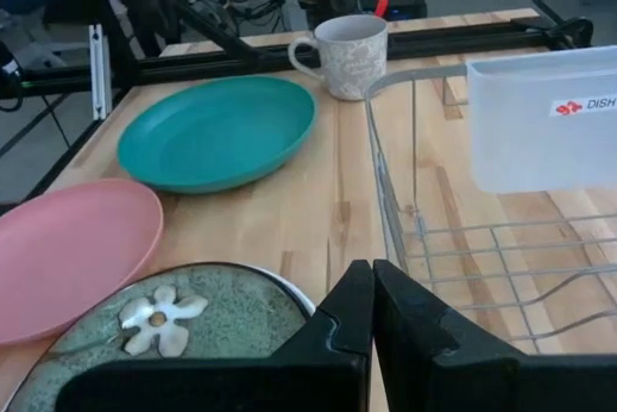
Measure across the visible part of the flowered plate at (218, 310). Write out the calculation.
Real size ≈ 19.5 cm
Edge pixels: (27, 376), (293, 287)
Size in the image = √((293 - 27)² + (376 - 287)²) = 280 px
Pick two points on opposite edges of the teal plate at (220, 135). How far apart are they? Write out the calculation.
Real size ≈ 24.6 cm
Edge pixels: (120, 163), (315, 108)
Size in the image = √((315 - 120)² + (163 - 108)²) = 203 px
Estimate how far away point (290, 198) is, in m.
0.43
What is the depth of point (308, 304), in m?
0.30
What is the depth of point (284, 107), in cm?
54.8
